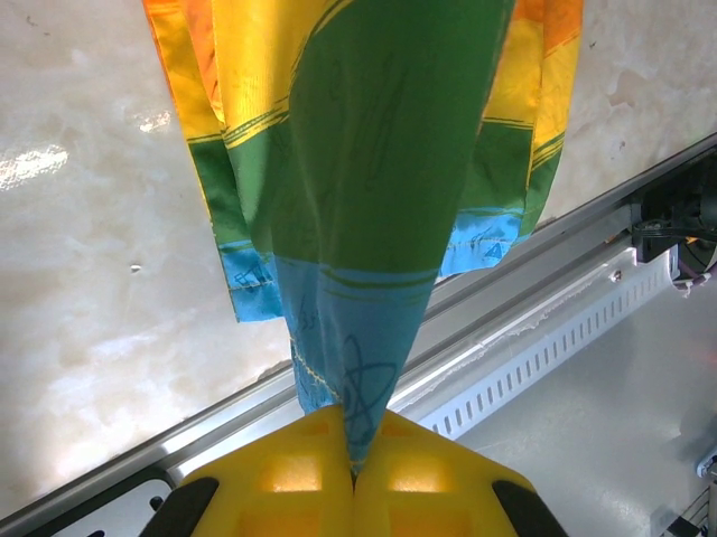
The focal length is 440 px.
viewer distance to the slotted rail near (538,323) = 36 centimetres
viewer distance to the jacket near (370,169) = 7 centimetres
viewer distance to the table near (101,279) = 20 centimetres
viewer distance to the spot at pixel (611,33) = 32 centimetres
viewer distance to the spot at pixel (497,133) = 25 centimetres
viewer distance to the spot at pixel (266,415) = 26 centimetres
